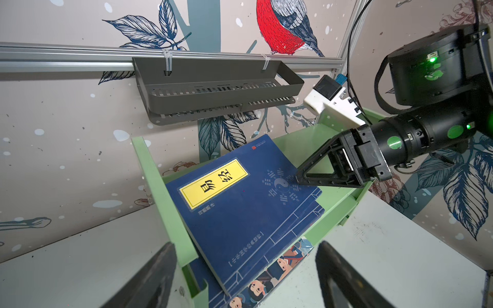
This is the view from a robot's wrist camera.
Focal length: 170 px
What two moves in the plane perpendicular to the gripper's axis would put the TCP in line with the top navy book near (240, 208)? left 0.4 centimeters / down 7.3 centimeters
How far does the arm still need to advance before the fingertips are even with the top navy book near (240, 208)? 10.5 centimeters
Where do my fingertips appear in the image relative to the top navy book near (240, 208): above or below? below
